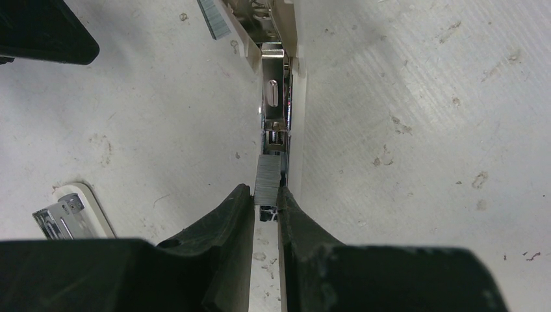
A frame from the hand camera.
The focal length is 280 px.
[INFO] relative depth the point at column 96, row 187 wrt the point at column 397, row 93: 5 centimetres
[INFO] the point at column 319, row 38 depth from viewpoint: 17 centimetres
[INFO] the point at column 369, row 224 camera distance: 19 centimetres
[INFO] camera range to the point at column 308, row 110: 18 centimetres
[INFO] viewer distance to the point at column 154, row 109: 19 centimetres
